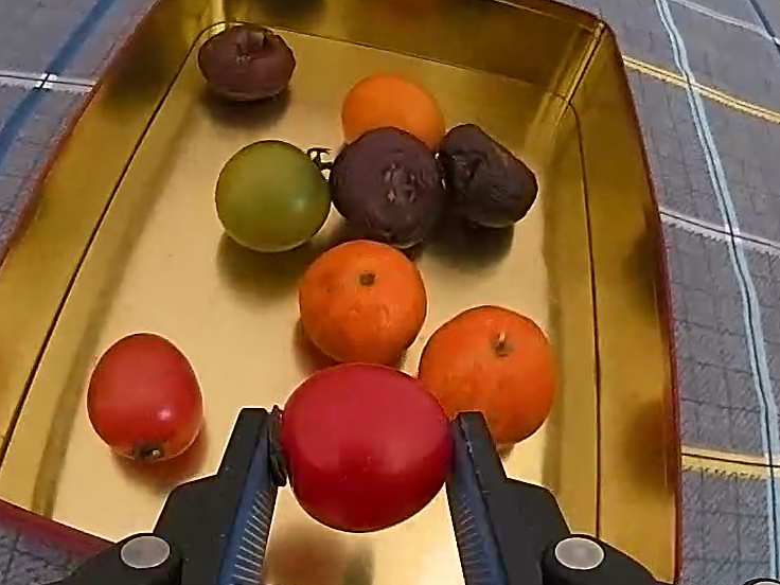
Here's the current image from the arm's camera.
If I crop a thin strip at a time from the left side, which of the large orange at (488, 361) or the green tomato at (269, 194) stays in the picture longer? the large orange
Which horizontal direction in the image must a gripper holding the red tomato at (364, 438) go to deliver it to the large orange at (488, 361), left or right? right
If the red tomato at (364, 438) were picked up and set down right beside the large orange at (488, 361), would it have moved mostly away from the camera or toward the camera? away from the camera
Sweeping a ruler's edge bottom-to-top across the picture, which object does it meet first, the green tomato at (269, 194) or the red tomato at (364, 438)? the red tomato
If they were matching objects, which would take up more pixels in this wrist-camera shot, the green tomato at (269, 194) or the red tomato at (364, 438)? the red tomato
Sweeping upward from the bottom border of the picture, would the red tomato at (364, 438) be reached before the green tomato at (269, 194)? yes
